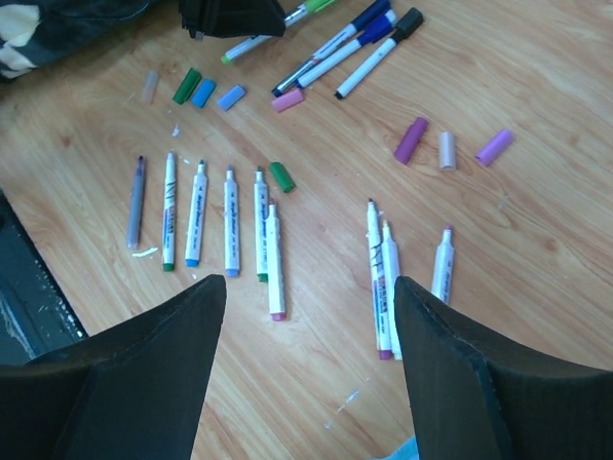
- So if I just push forward from here, do I pass within 4.5 cm of the purple cap at pixel <416, 129>?
1) No 2) Yes
- 1
- Tell the distance of the fingers tips to the marker at pixel <412, 21>.
1) 18.4 cm 2) 30.6 cm
- 2
- If the gripper moves 8.2 cm in the direction it points, is it still short of the purple cap at pixel <416, 129>, or not?
1) No 2) Yes
- 2
